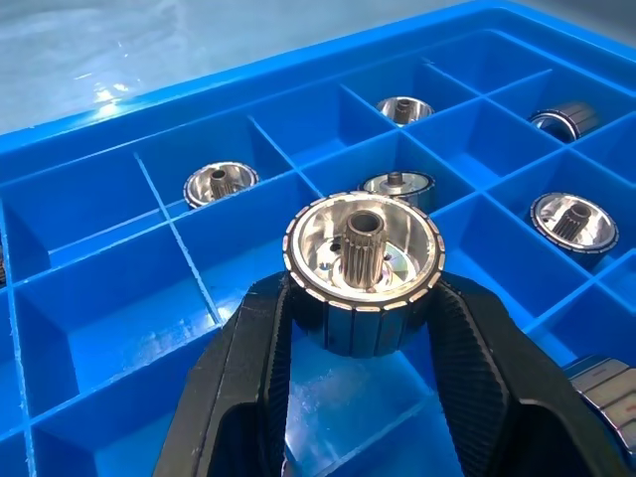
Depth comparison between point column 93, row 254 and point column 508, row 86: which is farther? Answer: point column 508, row 86
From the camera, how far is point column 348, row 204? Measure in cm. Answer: 10.1 centimeters
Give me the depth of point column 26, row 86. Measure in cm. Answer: 30.2 centimeters
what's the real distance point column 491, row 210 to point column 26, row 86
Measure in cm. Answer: 34.5 centimeters
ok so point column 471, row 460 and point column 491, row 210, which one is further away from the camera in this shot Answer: point column 491, row 210
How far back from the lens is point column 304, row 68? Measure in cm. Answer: 18.9 centimeters
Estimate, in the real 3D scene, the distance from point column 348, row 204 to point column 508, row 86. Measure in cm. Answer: 15.3 centimeters
